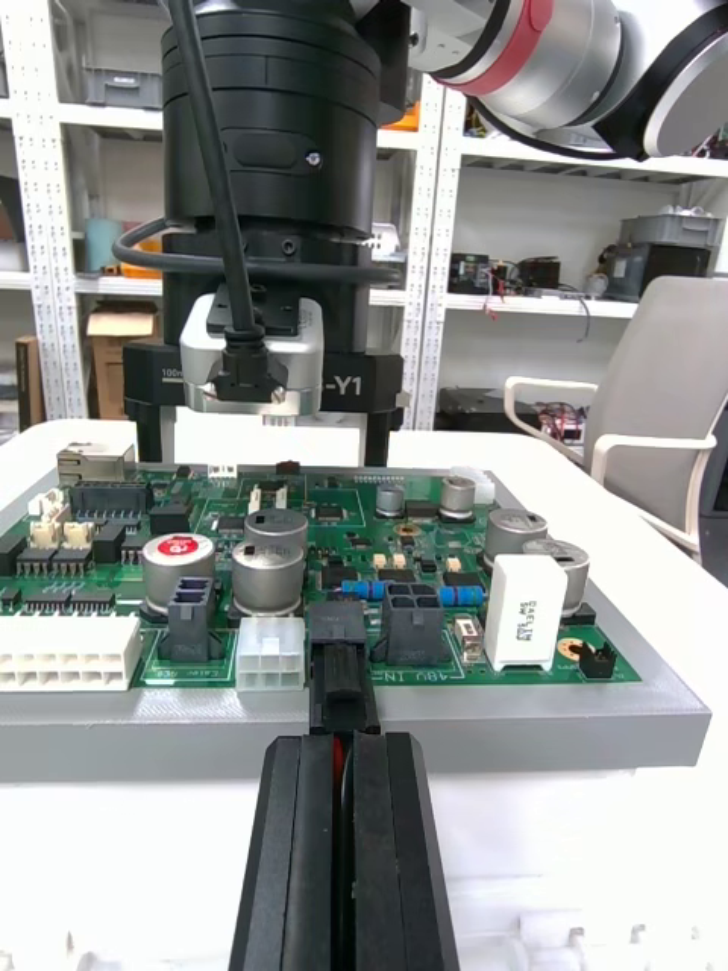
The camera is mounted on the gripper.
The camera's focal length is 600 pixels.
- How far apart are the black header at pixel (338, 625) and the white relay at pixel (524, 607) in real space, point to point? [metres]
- About 0.045 m, straight-line.
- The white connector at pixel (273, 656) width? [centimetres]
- About 1.5 cm across.
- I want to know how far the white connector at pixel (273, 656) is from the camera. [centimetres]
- Looks like 13.5 cm.
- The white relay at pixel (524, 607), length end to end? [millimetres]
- It's about 29 mm long.
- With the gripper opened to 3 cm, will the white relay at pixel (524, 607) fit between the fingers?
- yes
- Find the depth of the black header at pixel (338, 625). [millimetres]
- About 141 mm.
